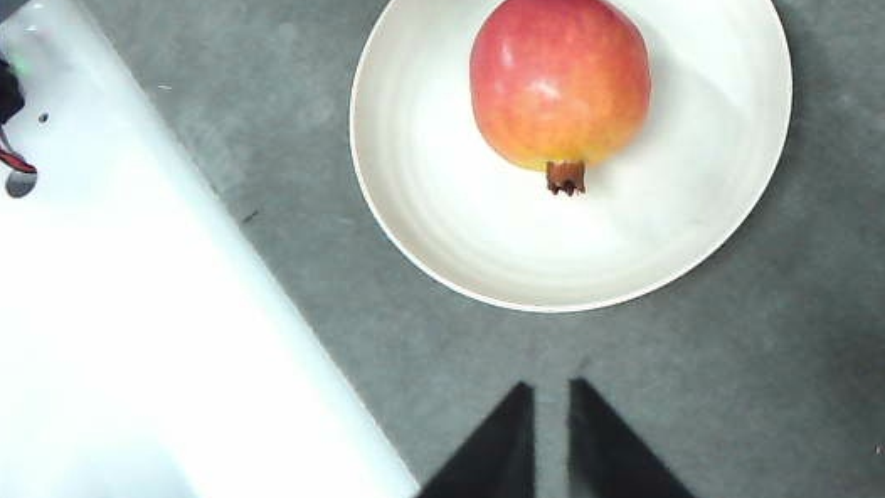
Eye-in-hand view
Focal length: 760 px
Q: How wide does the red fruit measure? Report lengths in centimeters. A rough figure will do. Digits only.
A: 8
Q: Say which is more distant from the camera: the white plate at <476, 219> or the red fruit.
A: white plate
